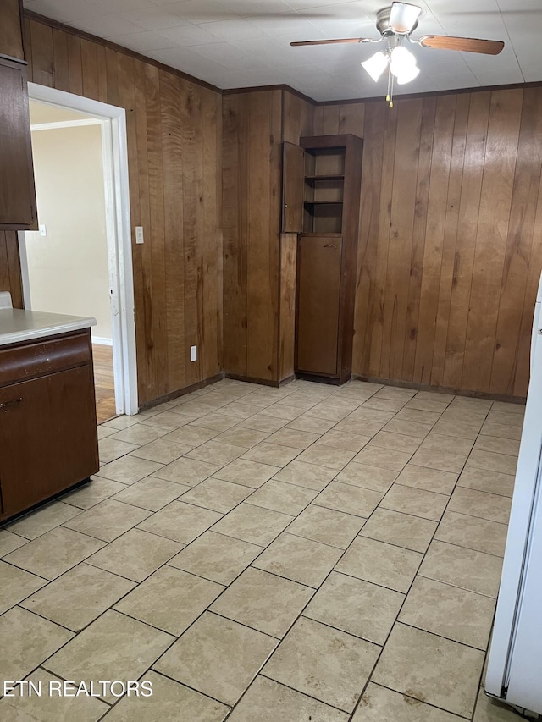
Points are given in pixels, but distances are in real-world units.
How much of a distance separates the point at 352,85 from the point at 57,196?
3.46 m

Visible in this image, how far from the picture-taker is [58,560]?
2160 millimetres

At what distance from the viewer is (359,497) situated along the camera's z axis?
8.95 feet

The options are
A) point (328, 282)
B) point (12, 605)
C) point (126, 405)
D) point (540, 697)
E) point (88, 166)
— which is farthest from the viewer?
point (88, 166)

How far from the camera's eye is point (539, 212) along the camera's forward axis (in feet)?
13.1

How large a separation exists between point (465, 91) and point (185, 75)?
6.92ft

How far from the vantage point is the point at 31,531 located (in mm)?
2369

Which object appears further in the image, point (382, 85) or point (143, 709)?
point (382, 85)

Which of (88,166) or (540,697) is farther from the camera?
(88,166)

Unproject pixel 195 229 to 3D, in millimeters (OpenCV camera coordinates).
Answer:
(-599, -1037, 4199)

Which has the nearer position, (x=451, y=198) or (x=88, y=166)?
(x=451, y=198)

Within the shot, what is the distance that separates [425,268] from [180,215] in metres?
2.05

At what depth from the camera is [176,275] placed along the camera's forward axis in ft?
13.3

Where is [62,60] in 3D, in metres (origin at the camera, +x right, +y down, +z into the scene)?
(-1.16, -1.67, 2.96)

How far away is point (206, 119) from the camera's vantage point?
4172 millimetres

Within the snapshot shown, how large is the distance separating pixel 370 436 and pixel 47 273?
14.2 ft

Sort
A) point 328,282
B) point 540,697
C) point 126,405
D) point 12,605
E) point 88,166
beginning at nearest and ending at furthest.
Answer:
point 540,697 → point 12,605 → point 126,405 → point 328,282 → point 88,166

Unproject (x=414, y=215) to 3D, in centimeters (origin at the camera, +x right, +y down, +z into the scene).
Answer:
(119, -121, 441)

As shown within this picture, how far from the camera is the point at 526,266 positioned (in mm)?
4102

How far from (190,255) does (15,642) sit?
302cm

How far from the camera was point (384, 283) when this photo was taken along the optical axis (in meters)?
4.64

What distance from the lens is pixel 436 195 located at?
4312mm

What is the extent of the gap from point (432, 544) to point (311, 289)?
2.75m
